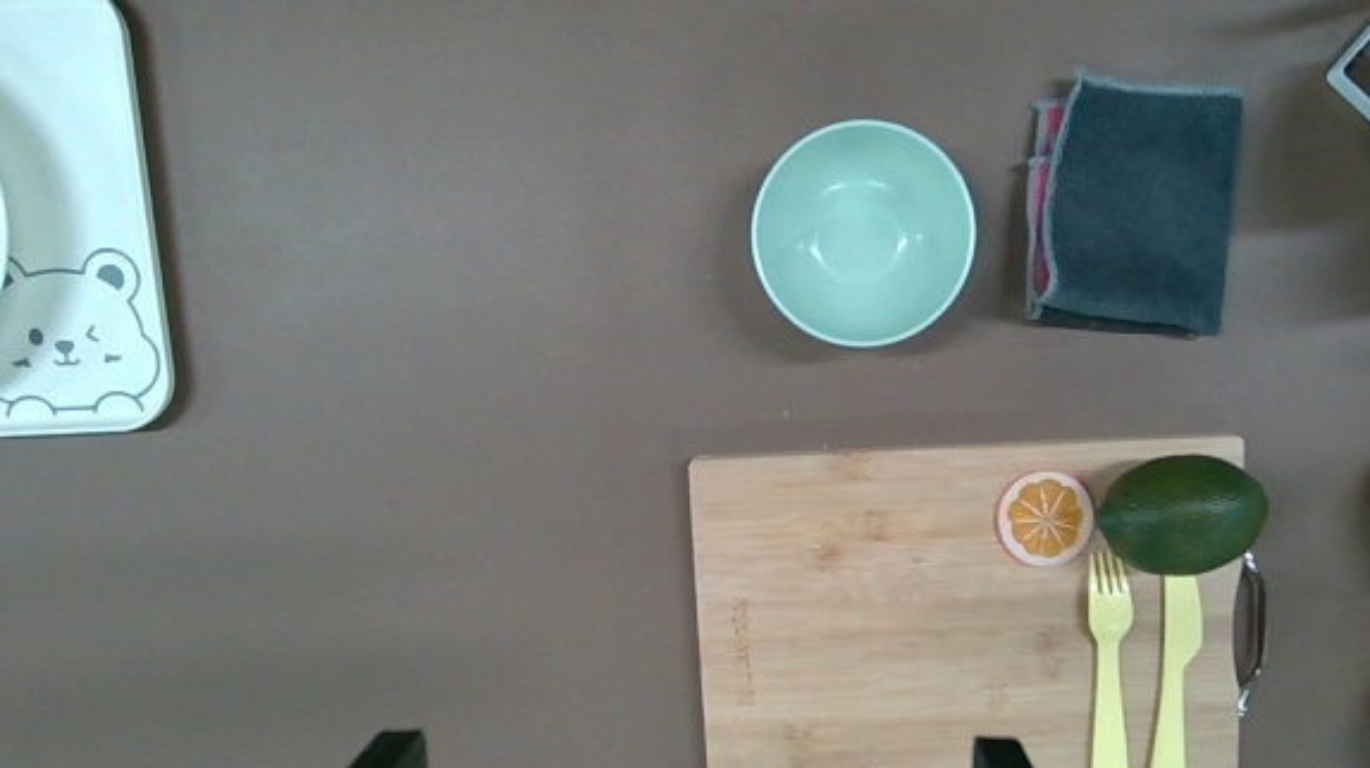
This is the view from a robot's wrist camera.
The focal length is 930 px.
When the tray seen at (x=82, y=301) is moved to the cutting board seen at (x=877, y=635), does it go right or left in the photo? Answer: right
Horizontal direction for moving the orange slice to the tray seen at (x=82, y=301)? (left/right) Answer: left
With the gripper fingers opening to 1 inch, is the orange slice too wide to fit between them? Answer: yes
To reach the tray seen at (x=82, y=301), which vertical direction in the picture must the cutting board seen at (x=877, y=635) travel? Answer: up
